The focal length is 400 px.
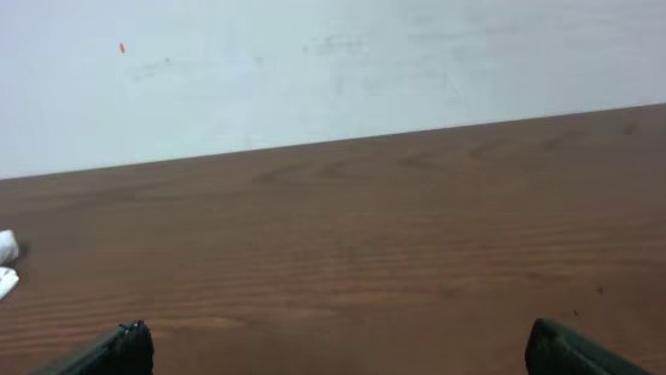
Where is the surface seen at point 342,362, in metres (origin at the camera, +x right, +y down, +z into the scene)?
(0.007, 0.124, 0.276)

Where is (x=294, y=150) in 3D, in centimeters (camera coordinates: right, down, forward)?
(-5.9, -5.6, 60.2)

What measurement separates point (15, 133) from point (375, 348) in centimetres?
60.1

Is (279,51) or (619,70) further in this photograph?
(619,70)

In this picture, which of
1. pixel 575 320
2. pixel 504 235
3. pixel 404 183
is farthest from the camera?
pixel 404 183

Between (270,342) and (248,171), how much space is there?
30.3cm

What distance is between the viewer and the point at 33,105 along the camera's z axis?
21.82 inches

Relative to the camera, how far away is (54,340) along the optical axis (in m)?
0.314

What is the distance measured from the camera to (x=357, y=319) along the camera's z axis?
31.0cm

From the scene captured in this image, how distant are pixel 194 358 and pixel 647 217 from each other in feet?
1.458

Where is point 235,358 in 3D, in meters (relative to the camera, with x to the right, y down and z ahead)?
(-0.071, 0.126, 0.285)

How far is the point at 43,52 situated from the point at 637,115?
0.873m

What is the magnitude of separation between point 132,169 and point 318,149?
28.1cm

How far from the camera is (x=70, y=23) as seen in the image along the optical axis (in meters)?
0.514

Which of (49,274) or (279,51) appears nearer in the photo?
(49,274)

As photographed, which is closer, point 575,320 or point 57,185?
point 575,320

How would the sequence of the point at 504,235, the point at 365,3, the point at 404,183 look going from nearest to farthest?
the point at 504,235
the point at 404,183
the point at 365,3

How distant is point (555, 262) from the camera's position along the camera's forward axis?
34.9 centimetres

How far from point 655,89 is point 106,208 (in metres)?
0.847

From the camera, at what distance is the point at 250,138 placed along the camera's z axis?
0.609 meters

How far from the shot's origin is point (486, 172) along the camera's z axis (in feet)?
1.639

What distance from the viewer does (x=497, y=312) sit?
0.998ft

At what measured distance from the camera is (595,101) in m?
0.643
